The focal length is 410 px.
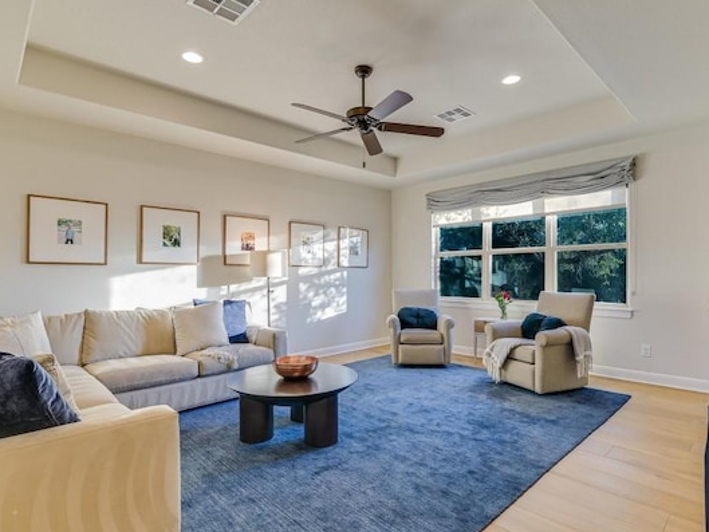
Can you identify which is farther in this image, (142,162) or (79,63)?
(142,162)

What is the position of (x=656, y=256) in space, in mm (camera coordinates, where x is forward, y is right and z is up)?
(4178, 3087, 93)

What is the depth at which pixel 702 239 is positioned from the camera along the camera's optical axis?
3893 mm

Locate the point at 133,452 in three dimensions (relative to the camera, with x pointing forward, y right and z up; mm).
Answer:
(1561, -847, -715)

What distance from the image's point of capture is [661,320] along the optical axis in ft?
13.5

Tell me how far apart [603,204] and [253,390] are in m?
4.20

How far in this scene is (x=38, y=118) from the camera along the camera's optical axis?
360 centimetres

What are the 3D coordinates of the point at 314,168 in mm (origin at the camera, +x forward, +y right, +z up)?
(5327, -519, 1257)

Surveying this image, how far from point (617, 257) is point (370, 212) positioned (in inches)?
132

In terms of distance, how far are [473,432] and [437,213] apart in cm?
379

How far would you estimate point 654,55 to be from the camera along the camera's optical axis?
8.73ft

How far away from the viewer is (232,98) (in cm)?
391

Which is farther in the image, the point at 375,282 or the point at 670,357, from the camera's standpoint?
the point at 375,282

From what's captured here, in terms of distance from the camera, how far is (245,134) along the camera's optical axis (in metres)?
4.25

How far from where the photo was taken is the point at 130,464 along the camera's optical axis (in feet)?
5.09

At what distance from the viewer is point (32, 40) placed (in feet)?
9.67

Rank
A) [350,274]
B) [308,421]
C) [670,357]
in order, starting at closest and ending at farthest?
[308,421] → [670,357] → [350,274]

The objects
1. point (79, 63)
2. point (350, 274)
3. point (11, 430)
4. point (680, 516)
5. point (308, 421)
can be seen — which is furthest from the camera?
point (350, 274)

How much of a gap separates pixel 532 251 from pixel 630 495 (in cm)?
342

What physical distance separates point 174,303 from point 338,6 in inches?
128

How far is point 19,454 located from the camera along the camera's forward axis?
135 centimetres

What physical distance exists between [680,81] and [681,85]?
91 mm

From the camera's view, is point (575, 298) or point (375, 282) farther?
point (375, 282)
